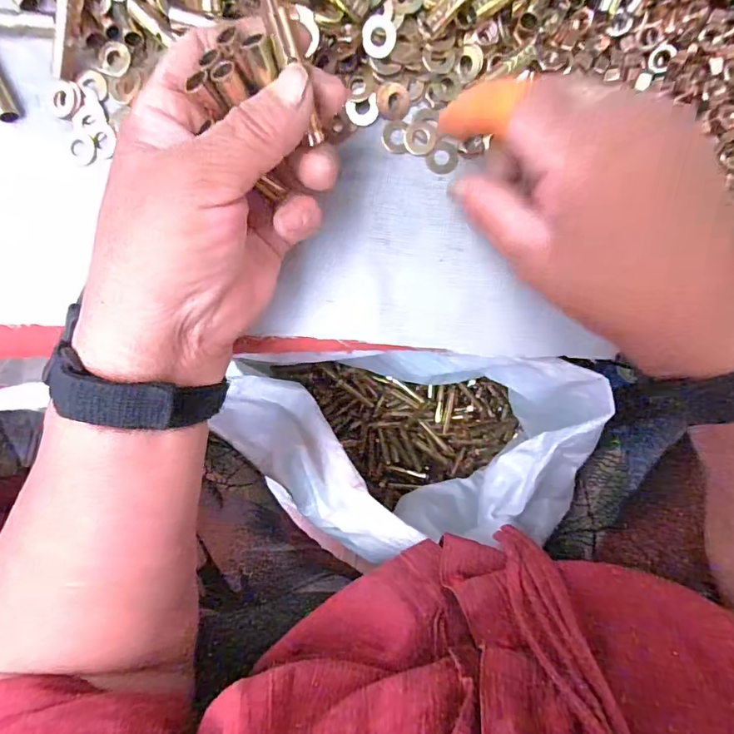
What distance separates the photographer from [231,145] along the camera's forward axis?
166 millimetres

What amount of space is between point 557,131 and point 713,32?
0.142 m

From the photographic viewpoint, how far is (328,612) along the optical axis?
0.909 feet

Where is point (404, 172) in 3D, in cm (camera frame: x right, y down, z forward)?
(2.0, -10.2, 24.6)

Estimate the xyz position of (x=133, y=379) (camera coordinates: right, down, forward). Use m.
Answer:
(-0.090, 0.005, 0.181)

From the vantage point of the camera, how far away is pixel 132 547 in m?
0.217

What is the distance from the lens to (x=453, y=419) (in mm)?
562

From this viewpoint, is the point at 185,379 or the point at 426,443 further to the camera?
the point at 426,443

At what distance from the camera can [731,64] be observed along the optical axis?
0.227 metres

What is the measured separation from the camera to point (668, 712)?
21.6cm

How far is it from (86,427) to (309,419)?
25.5 centimetres

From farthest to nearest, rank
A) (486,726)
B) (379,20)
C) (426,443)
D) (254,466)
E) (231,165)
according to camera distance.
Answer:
(426,443) → (254,466) → (379,20) → (486,726) → (231,165)

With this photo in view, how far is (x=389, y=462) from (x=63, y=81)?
477mm

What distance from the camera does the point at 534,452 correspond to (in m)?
0.360

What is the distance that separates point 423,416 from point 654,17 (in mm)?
415

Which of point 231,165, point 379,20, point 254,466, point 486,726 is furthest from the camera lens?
point 254,466

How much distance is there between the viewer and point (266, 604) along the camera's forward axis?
33.0cm

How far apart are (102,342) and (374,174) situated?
0.506 feet

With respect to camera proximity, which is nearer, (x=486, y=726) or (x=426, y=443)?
(x=486, y=726)

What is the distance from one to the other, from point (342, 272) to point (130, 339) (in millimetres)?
115

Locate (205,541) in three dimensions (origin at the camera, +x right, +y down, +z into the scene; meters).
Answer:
(-0.105, 0.114, 0.307)

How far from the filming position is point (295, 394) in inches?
18.23
